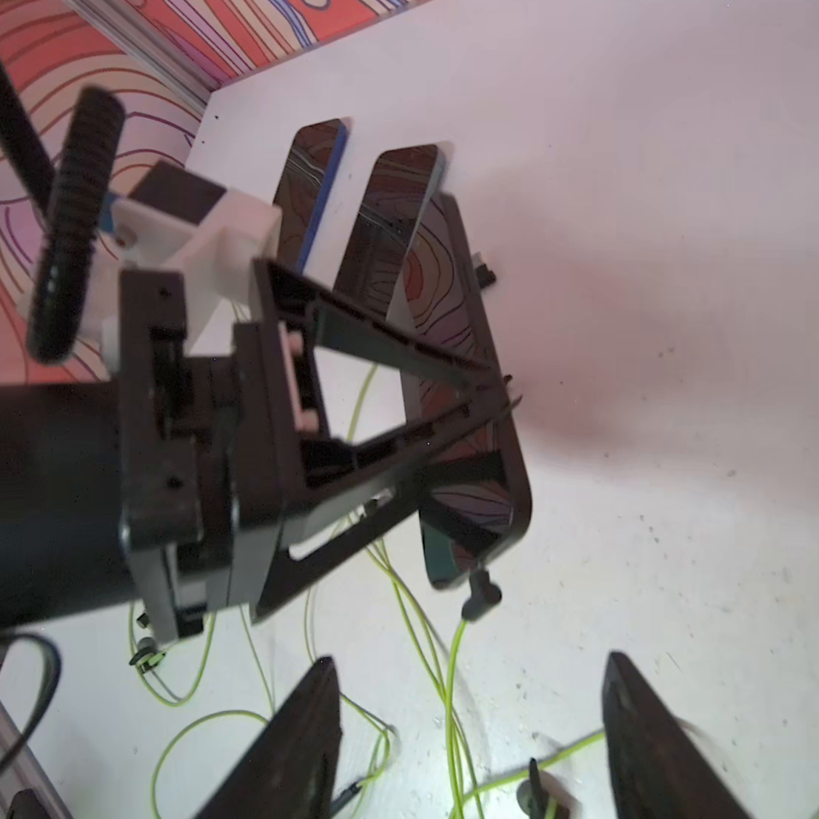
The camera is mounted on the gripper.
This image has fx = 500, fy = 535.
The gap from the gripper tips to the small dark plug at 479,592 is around 7.6 cm.
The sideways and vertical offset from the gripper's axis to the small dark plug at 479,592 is 0.1 cm right and 4.3 cm down.
